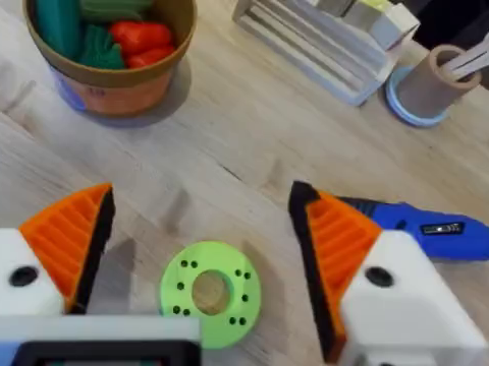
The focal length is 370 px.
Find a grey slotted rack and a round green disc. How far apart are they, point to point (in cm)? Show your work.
Grey slotted rack: at (323, 41), depth ≈ 42.0 cm
Round green disc: at (210, 290), depth ≈ 33.4 cm
Offset in the image plane ≈ 28.8 cm
Depth offset = 42.0 − 33.4 = 8.6 cm
Distance = √(offset in the image plane² + depth offset²) = √(28.8² + 8.6²) = 30.1 cm
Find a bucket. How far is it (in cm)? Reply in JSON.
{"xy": [113, 61], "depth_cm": 32.4}
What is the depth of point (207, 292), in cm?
33.3
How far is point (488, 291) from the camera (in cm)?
38.6
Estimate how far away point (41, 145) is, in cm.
35.4
